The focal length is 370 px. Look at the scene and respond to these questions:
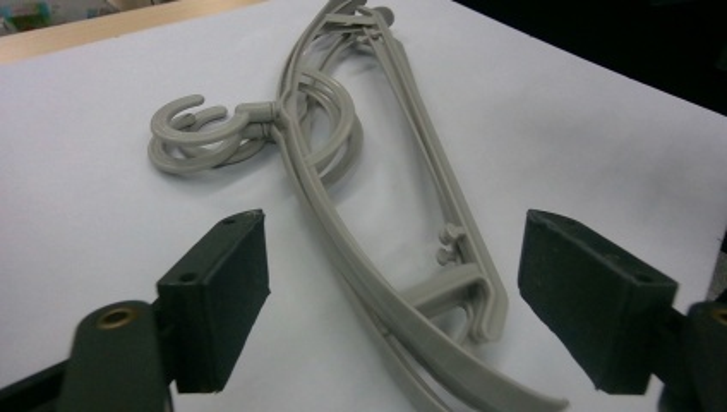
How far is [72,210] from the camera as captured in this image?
22.2 centimetres

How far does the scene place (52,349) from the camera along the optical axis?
171 millimetres

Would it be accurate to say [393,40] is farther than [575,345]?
Yes

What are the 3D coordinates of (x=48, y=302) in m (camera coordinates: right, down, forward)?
(-0.158, 0.048, 0.185)

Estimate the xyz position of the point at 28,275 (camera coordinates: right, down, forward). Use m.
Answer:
(-0.175, 0.036, 0.192)

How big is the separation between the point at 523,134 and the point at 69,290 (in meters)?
0.346

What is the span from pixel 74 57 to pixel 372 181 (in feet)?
0.950

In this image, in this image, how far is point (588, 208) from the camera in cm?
28.1

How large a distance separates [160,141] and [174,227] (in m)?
0.071

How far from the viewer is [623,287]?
0.069 meters

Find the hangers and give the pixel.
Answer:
(343, 172)

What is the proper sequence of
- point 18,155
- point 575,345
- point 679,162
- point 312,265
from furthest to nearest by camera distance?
1. point 679,162
2. point 18,155
3. point 312,265
4. point 575,345

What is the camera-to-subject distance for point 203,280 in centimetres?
6.7

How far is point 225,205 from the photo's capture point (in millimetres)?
239

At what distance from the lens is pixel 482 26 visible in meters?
0.476

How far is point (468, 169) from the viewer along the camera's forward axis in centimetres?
29.4

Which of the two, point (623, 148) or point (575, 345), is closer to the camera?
point (575, 345)

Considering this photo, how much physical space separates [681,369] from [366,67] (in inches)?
14.06
